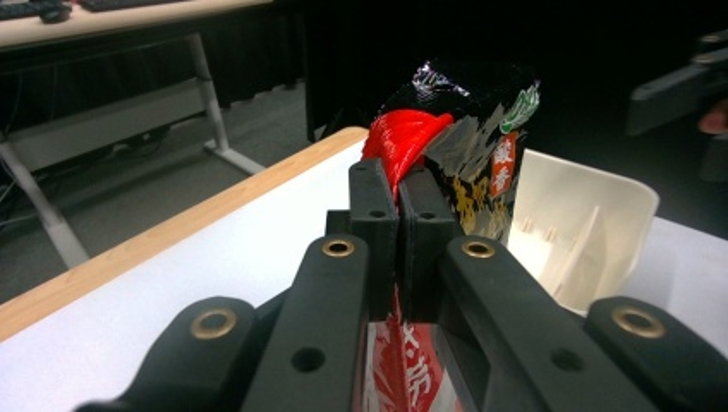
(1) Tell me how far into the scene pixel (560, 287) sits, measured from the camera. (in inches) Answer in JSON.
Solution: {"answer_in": 13.0}
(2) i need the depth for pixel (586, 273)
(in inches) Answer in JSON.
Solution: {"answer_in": 13.6}
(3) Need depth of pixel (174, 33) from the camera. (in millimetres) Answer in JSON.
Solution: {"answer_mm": 1013}
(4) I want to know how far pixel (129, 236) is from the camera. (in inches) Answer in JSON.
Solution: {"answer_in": 55.3}
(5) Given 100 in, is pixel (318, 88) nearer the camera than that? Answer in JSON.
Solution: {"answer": true}
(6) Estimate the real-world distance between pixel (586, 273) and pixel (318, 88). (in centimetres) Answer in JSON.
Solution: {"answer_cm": 129.5}
